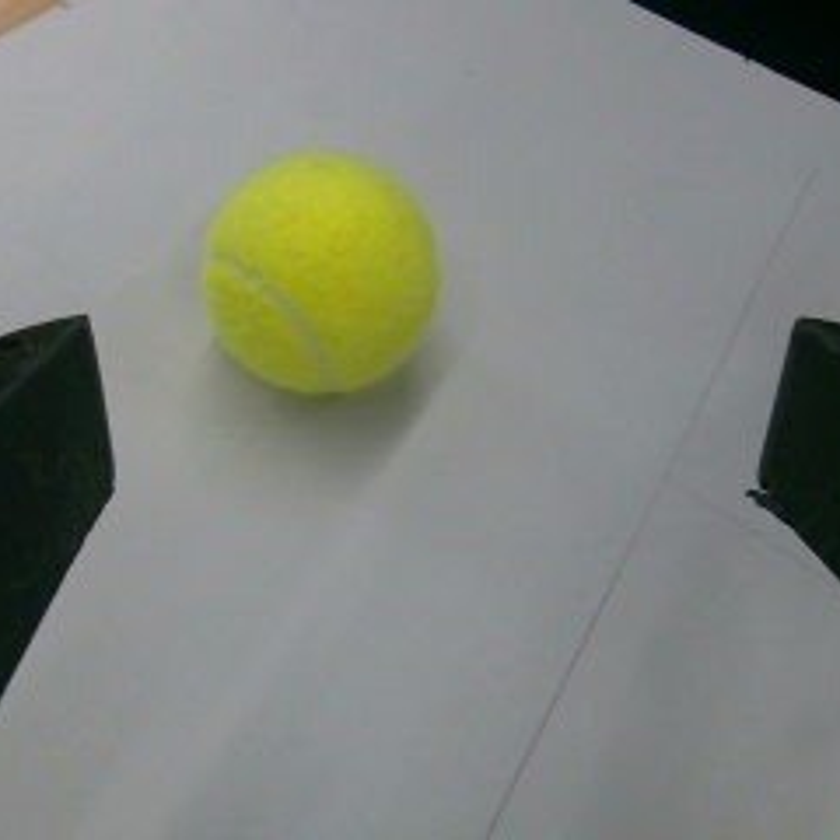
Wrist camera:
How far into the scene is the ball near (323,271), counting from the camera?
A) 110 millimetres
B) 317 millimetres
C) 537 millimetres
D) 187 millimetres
D) 187 millimetres
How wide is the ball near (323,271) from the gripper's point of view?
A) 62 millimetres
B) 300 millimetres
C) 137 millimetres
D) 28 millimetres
A) 62 millimetres
